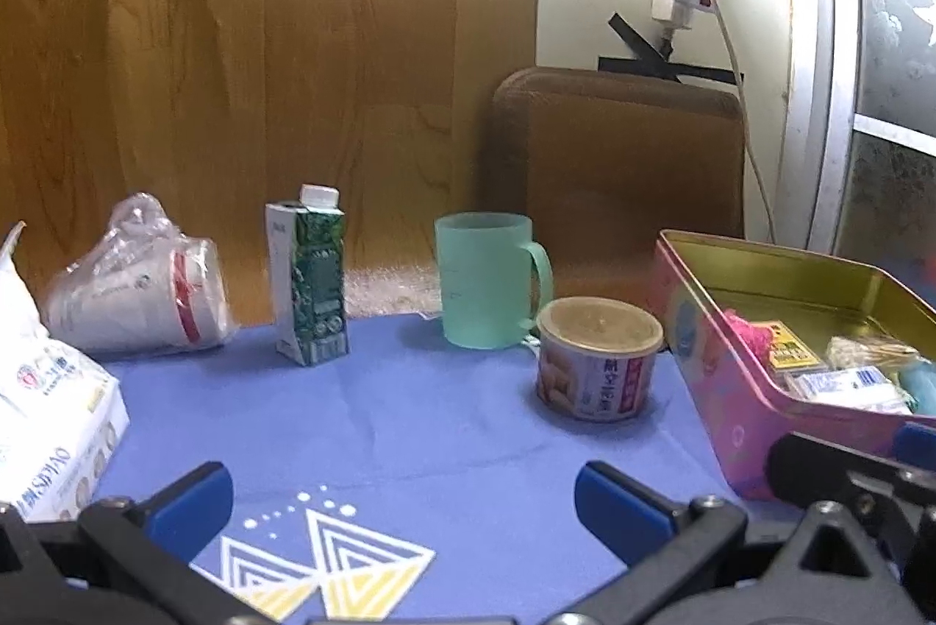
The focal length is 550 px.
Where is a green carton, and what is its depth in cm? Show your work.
Position in the image: (310, 276)
Edges: (302, 185), (315, 365)
Apparent size = sqrt((315 - 302)**2 + (365 - 185)**2) = 180 px
Real size ~ 13.6 cm
Distance from the camera = focal length * real size / apparent size = 550 * 13.6 / 180 = 41.6 cm
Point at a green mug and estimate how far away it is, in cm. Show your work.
Position in the image: (487, 280)
Edges: (439, 285), (552, 274)
Apparent size = sqrt((552 - 439)**2 + (285 - 274)**2) = 114 px
Real size ~ 8.9 cm
Distance from the camera = focal length * real size / apparent size = 550 * 8.9 / 114 = 42.9 cm
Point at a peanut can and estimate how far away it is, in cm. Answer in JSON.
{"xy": [597, 361], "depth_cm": 31.7}
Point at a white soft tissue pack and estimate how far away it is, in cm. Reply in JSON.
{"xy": [9, 401], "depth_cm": 22.2}
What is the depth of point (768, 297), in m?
0.498
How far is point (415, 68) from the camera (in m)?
0.468
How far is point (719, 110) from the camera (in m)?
0.529
